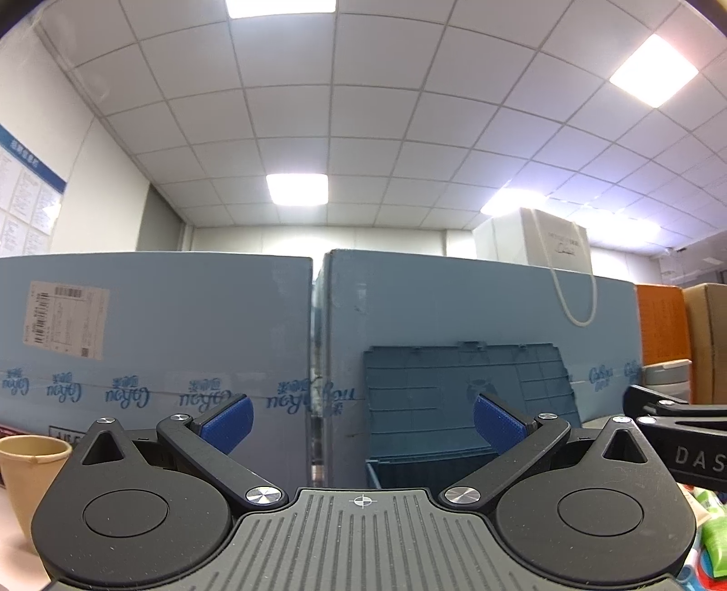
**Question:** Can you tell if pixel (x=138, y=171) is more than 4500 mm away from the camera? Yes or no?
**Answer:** no

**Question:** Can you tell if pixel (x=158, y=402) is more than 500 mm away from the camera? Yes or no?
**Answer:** no

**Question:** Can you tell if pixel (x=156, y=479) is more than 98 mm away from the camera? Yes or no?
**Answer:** no

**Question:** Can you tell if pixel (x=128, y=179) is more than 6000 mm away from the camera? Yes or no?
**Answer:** no

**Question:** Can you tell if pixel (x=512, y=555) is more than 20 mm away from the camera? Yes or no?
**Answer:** yes

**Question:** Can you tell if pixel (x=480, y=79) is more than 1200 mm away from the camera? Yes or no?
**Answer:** yes

